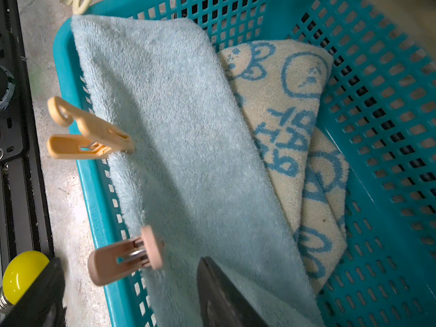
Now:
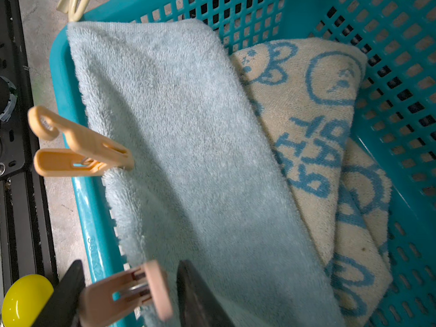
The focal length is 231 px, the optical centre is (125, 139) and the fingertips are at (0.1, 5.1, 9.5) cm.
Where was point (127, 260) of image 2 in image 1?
[129, 230]
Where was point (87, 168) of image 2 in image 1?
[93, 151]
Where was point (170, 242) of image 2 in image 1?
[166, 217]
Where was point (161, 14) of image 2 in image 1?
[156, 12]
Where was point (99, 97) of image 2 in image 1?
[102, 86]
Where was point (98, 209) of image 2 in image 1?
[100, 188]
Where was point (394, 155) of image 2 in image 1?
[353, 143]
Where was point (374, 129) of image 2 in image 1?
[338, 121]
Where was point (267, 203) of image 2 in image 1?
[248, 181]
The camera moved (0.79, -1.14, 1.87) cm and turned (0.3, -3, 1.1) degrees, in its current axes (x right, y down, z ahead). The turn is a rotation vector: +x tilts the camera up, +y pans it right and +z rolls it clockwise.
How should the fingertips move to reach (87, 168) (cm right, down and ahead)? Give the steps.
Same point in image 1: (93, 151)
Lens distortion: small
Without the rotation = (93, 151) rotated by (-0.3, 3, -1.1) degrees = (105, 153)
Parallax in x = 105 - 87 = 18 px
Pixels from centre = 105 - 125 = -20 px
Depth = (focal length * move right - pixels from centre * move ahead) / parallax = (231 * 0.79 - (-20) * 1.87) / 18 = (182.49 - (-37.4)) / 18 = 219.89 / 18 = 12.2 cm
Right of the camera = (x - centre x) * depth / focal length = (87 - 125) * 12.2 / 231 = -2.0 cm
Down from the camera = (y - centre y) * depth / focal length = (168 - 139) * 12.2 / 231 = 1.5 cm
From the fingertips = (right, down, depth) - fingertips = (-2.0, 1.5, 12.2) - (0.1, 5.1, 9.5) = (-2.1, -3.6, 2.7) cm
Between the fingers? no
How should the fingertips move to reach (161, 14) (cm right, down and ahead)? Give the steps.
Same point in image 1: (156, 12)
Lens distortion: small
Without the rotation = (156, 12) rotated by (-0.3, 3, -1.1) degrees = (166, 12)
Parallax in x = 166 - 161 = 5 px, too small to triangulate
Depth ≈ 19.6 cm
Right of the camera ≈ 3.1 cm
Down from the camera ≈ -9.9 cm
From the fingertips = (right, down, depth) - fingertips = (3.1, -9.9, 19.6) - (0.1, 5.1, 9.5) = (3.0, -15.0, 10.1) cm
Between the fingers? no
